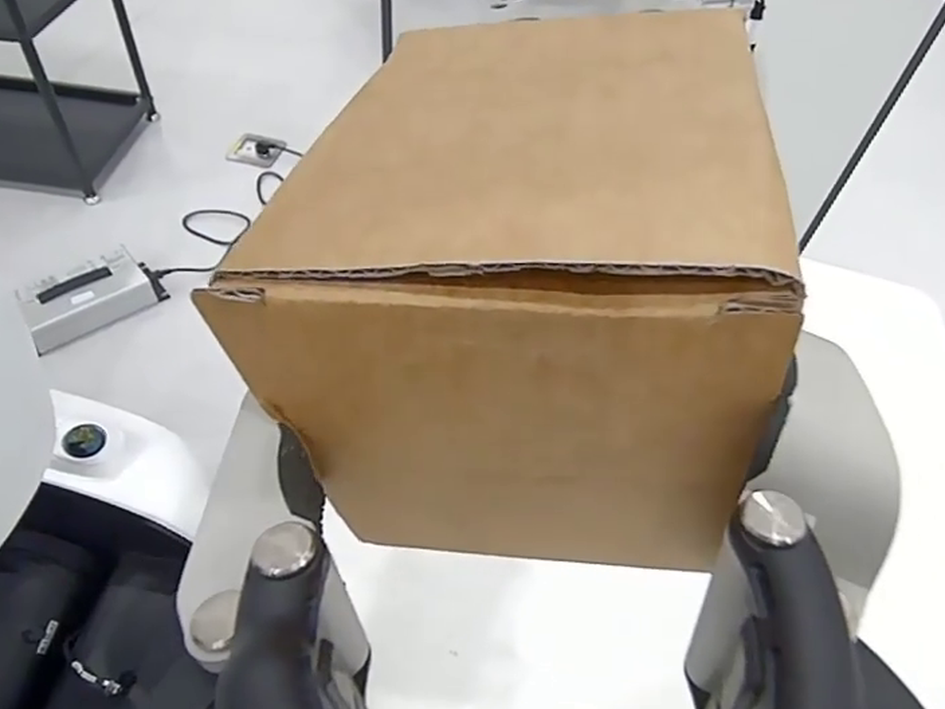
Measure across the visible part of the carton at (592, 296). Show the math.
Real size ≈ 8.6 cm
Edges: (206, 321), (802, 283)
Size in the image = √((802 − 206)² + (321 − 283)²) = 597 px
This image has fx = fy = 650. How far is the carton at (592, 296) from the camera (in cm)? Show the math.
Distance = focal length × real size ÷ size in the image = 650 × 8.6 ÷ 597 = 9.4 cm
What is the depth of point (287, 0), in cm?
200.9
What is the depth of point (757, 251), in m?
0.086
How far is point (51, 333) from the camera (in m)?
1.103
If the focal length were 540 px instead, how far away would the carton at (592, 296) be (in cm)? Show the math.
Distance = focal length × real size ÷ size in the image = 540 × 8.6 ÷ 597 = 7.8 cm
